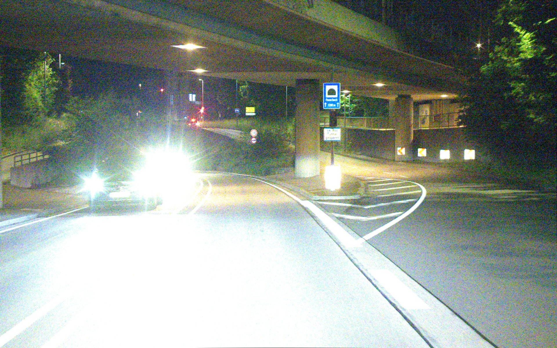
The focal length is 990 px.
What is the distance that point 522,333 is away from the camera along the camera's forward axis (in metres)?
8.32

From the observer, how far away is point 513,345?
7.88 metres

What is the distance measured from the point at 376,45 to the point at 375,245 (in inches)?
1216

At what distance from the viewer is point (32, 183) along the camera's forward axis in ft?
123

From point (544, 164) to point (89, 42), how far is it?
777 inches

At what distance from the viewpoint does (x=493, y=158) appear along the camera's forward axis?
5804cm

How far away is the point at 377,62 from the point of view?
50.8 metres

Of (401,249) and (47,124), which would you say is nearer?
(401,249)

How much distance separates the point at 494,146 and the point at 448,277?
140 ft

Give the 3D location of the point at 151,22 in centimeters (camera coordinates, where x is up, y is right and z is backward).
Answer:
(404, -344, -2735)

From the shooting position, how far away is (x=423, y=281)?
11.6 metres

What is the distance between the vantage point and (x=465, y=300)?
10105 millimetres

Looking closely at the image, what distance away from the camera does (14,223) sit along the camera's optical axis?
22303mm

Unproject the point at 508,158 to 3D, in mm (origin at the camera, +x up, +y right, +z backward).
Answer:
(596, 11550, -49452)

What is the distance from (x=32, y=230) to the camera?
20.5 m

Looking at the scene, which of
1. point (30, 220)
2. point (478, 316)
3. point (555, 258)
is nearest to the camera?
point (478, 316)

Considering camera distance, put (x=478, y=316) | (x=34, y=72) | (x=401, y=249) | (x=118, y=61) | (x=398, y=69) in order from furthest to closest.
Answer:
(x=34, y=72)
(x=398, y=69)
(x=118, y=61)
(x=401, y=249)
(x=478, y=316)

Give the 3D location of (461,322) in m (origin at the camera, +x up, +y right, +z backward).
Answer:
(-1.35, 1.66, -8.89)

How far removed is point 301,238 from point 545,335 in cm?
915

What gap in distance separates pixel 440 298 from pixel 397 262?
3.10 metres

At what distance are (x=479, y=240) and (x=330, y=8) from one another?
70.1ft

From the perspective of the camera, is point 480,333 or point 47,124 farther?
point 47,124

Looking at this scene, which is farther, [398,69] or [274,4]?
[398,69]
